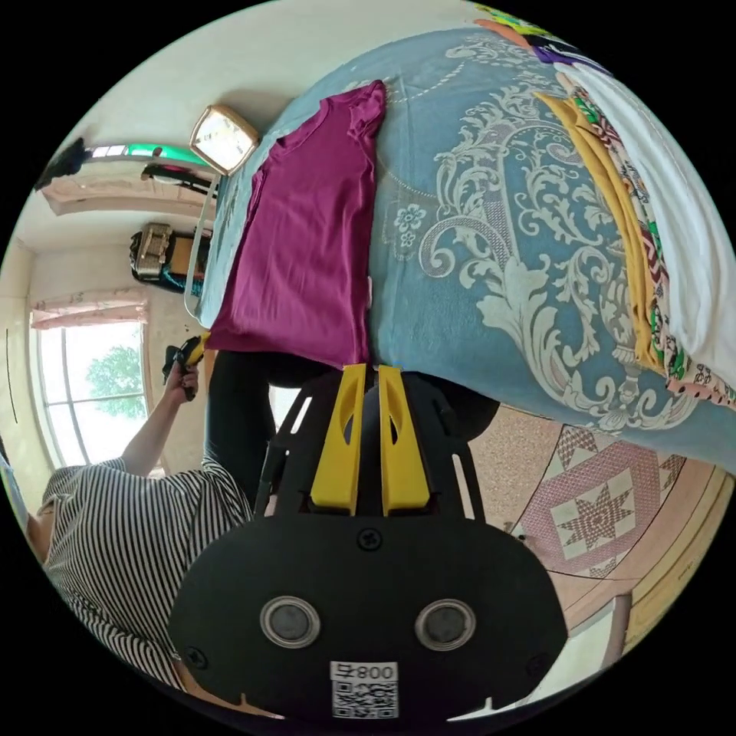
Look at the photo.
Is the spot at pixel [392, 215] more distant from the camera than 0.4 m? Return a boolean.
false
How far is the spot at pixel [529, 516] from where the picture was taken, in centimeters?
roughly 59.2 cm
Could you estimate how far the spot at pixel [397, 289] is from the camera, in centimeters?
roughly 23.6 cm
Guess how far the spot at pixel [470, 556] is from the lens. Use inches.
roughly 1.5 in
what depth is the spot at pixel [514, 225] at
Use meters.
roughly 0.149 m
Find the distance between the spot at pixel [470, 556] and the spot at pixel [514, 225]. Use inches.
roughly 9.7 in
